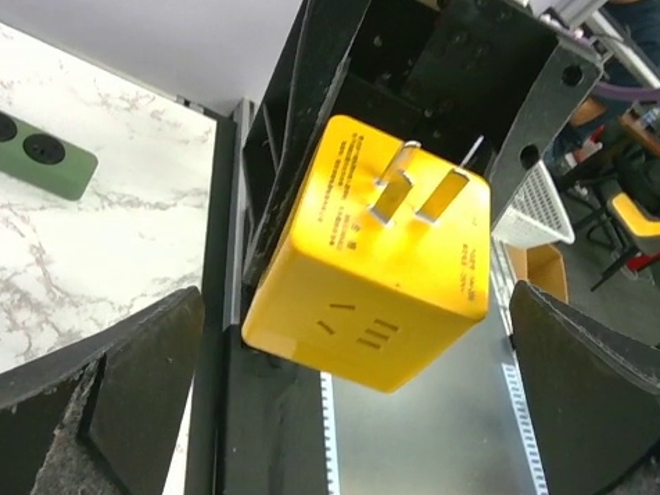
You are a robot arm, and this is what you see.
Pixel (551, 444) appears at a camera distance of 11.6 cm.
The camera is separated from pixel (236, 479) by 50.4 cm.
Between pixel (131, 266) and pixel (551, 444), the distance is 50.7 cm.
Pixel (405, 71) is at a depth of 21.8 cm.
